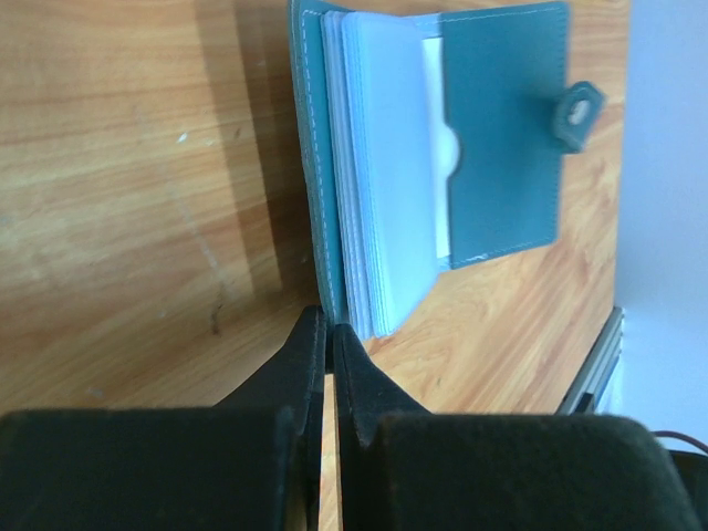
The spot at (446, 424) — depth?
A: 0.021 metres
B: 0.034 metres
B
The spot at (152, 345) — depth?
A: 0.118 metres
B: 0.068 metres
A
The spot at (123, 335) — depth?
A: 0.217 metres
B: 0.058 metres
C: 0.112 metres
C
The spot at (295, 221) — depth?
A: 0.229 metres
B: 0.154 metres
B
